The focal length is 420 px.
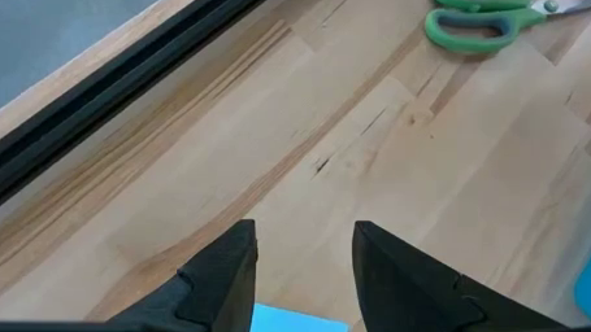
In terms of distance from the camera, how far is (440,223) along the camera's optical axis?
27.7cm

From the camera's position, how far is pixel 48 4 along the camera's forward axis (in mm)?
1089

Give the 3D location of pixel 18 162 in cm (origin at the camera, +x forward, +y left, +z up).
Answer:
(21.5, 14.8, 0.2)

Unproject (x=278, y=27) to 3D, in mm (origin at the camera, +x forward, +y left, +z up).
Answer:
(294, 12, 96)

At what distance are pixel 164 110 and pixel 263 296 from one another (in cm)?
12.6

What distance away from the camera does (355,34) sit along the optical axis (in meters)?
0.307

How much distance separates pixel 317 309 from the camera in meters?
0.242

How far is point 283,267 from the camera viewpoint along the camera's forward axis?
9.64 inches

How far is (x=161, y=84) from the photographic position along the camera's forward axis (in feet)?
0.855

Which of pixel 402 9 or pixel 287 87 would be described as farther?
pixel 402 9

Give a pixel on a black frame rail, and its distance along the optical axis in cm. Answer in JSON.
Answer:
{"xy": [114, 74], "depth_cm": 23.9}

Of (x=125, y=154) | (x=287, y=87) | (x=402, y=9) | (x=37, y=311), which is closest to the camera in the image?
(x=37, y=311)

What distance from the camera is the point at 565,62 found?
346 millimetres

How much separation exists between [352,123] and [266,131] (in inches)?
2.32

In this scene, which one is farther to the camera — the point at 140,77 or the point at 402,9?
the point at 402,9

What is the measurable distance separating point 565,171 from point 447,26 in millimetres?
138

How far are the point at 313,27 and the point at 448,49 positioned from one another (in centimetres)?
10.5

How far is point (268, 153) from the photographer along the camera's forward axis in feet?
0.865
